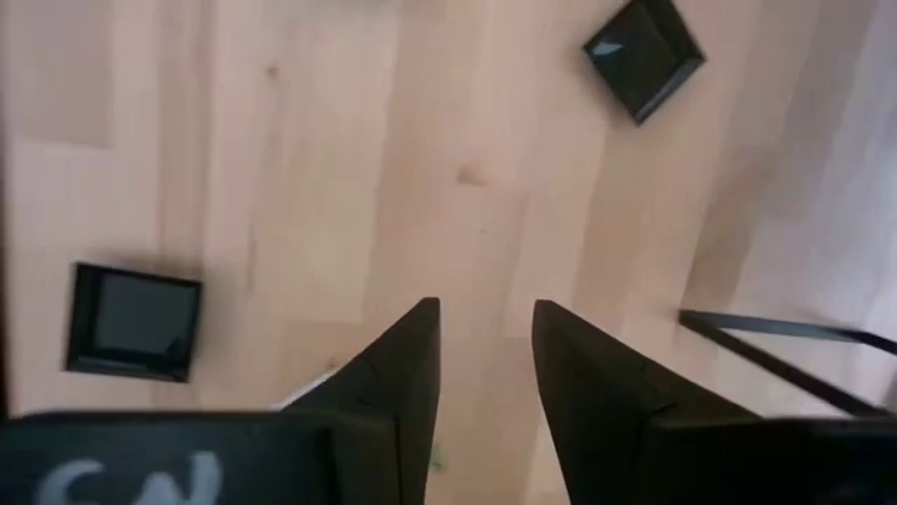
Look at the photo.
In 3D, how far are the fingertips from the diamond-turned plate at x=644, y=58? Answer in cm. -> 24.7 cm.
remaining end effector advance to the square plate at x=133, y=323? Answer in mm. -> 126 mm.
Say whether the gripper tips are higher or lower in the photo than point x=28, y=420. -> Higher.
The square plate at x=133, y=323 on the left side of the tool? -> Yes.
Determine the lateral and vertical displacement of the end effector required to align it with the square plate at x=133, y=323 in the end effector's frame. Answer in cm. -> 18.6 cm left / 7.0 cm down.
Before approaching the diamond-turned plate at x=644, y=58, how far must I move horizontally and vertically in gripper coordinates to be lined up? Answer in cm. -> 11.0 cm right / 7.0 cm up.
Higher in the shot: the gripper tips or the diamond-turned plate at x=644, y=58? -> The diamond-turned plate at x=644, y=58.
